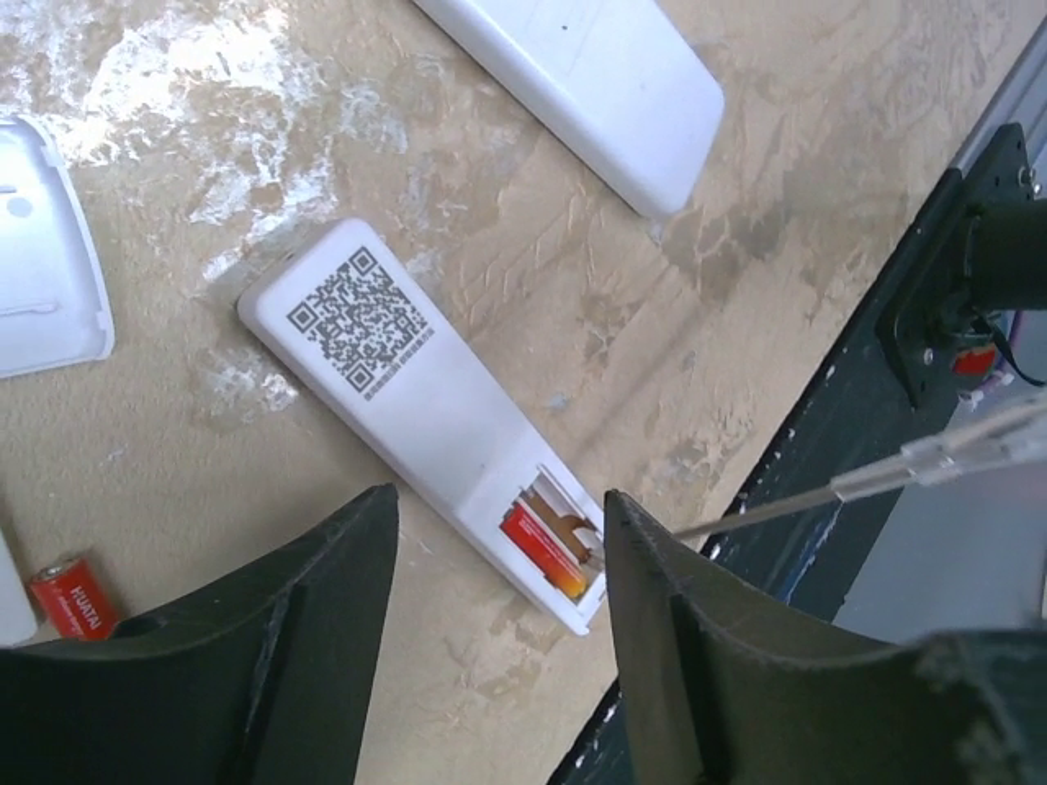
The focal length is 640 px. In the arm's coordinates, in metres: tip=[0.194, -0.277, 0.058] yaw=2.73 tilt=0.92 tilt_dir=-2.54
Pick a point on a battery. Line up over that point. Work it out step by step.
Battery: pixel (67, 589)
Going straight down, the gripper lands at: (441, 479)
Gap right in the image: about -0.084 m
Gap up in the image: about -0.016 m
Image right, in the arm's axes = (cos(yaw), sin(yaw)) = (cos(2.73), sin(2.73)) = (-0.916, 0.400)
Image up, in the arm's axes = (-sin(yaw), cos(yaw)) = (-0.400, -0.916)
Move = gap right * image right + gap up * image up = -0.084 * (-0.916, 0.400) + (-0.016) * (-0.400, -0.916) = (0.083, -0.019) m
Goal = tip + move = (0.194, -0.277) + (0.083, -0.019) = (0.277, -0.296) m
Length of the move = sqrt(0.083^2 + (-0.019)^2) = 0.085 m
Lined up before moving (within 0.02 m)? 0.085 >= 0.02, so no
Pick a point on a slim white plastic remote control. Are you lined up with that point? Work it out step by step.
Slim white plastic remote control: pixel (601, 69)
Going straight down, the gripper lands at: (441, 479)
Gap right in the image: about 0.054 m
Gap up in the image: about 0.119 m
Image right, in the arm's axes = (cos(yaw), sin(yaw)) = (cos(2.73), sin(2.73)) = (-0.916, 0.400)
Image up, in the arm's axes = (-sin(yaw), cos(yaw)) = (-0.400, -0.916)
Move = gap right * image right + gap up * image up = 0.054 * (-0.916, 0.400) + 0.119 * (-0.400, -0.916) = (-0.097, -0.087) m
Goal = tip + move = (0.194, -0.277) + (-0.097, -0.087) = (0.097, -0.364) m
Length of the move = sqrt((-0.097)^2 + (-0.087)^2) = 0.130 m
Lined up (within 0.02 m)? 0.130 >= 0.02, so no
